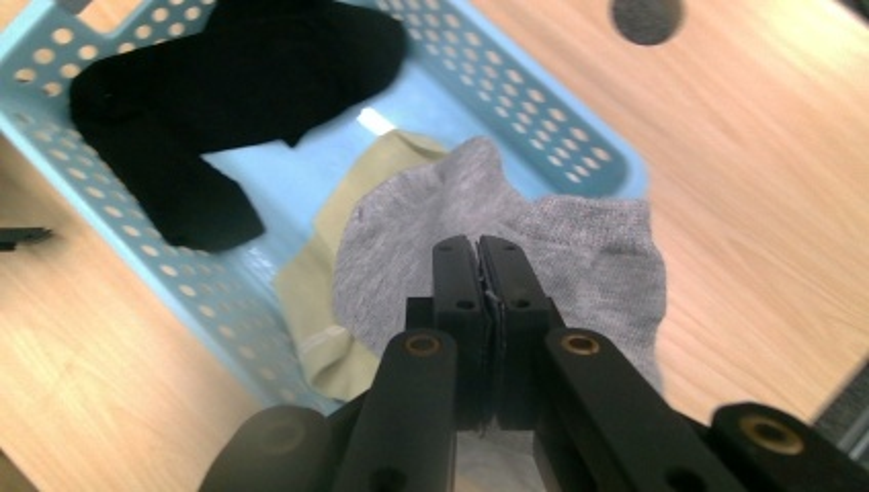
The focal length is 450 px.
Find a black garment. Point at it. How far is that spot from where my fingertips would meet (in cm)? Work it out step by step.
Where the fingertips would meet: pixel (469, 271), depth ~ 11.2 cm
Black garment: pixel (230, 87), depth ~ 29.7 cm
Forward = object depth - fingertip depth = 29.7 - 11.2 = 18.5 cm
Right of the fingertips ~ -14.5 cm
Down from the fingertips ~ -11.3 cm
Total distance = sqrt(forward**2 + right**2 + down**2) = sqrt(18.5**2 + (-14.5)**2 + (-11.3)**2) = 26.1 cm
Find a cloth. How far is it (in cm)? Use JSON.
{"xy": [339, 363], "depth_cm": 26.5}
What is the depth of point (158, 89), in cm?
29.8
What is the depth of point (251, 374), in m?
0.22
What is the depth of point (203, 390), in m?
0.30
